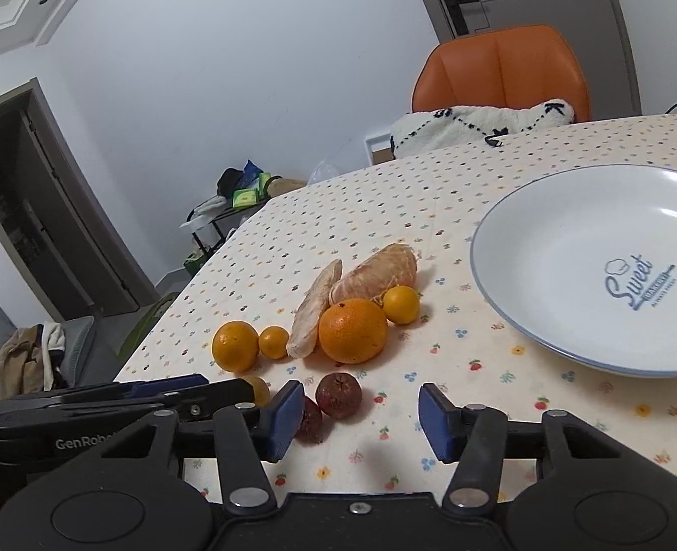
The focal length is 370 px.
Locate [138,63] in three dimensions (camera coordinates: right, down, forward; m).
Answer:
(-1.203, -1.275, 1.741)

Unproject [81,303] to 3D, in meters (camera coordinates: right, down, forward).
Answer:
(-2.459, 0.225, 2.958)

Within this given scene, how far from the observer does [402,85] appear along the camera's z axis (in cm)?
153.1

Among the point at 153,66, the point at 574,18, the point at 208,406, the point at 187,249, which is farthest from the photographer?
the point at 187,249

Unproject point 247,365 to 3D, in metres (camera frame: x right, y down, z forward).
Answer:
(-0.066, 0.063, 0.259)

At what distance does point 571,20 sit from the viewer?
1.079 m

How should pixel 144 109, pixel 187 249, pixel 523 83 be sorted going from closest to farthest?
pixel 523 83 → pixel 144 109 → pixel 187 249

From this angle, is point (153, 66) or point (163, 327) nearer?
point (163, 327)

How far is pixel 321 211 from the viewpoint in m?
0.484

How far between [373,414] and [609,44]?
1.803 m

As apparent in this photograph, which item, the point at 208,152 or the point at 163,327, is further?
the point at 208,152

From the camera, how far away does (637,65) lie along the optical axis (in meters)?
1.031

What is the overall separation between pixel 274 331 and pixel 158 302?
2665 mm

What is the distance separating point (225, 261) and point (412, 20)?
1.458 metres

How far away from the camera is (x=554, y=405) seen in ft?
0.485

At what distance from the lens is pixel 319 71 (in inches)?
62.54

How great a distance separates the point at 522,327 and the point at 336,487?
0.116m

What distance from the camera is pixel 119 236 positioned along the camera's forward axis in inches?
94.06

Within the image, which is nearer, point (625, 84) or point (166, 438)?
point (166, 438)

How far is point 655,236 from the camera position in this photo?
18.8cm

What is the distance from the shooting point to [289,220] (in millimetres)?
511

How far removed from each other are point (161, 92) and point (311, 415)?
7.383 ft

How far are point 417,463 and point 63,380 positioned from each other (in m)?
1.550
